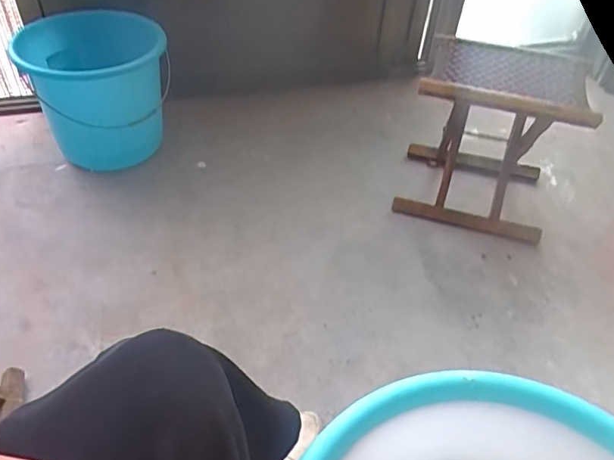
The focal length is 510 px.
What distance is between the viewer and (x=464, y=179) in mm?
1259

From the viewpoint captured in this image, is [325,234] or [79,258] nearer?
[79,258]

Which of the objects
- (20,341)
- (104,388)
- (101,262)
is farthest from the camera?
(101,262)

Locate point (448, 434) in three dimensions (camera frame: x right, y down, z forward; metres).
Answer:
(0.140, 0.203, 0.517)

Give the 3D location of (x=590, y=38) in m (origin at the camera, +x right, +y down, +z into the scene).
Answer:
(1.108, -0.752, 2.033)

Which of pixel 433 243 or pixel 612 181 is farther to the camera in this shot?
pixel 612 181

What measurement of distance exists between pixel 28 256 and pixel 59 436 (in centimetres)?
86.7

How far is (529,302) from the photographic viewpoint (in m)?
1.049

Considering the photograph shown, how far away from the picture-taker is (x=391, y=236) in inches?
46.09

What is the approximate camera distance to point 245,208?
1.175 metres

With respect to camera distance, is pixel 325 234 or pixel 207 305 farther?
pixel 325 234

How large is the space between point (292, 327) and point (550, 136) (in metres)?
1.074

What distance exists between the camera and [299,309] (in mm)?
1006

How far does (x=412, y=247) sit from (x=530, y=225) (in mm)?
297

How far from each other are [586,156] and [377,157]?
62.9 cm

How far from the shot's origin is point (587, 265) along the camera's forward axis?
1130 mm

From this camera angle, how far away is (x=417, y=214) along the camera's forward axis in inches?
48.03

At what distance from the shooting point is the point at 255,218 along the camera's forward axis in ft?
3.794

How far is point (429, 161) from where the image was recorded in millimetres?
1377

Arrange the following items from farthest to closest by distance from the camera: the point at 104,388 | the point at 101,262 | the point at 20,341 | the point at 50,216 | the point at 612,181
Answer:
1. the point at 612,181
2. the point at 50,216
3. the point at 101,262
4. the point at 20,341
5. the point at 104,388

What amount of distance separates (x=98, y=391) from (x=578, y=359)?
908 mm

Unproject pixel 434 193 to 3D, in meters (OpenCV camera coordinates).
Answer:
(0.320, -0.092, 1.296)

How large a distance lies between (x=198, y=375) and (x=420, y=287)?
0.785 m
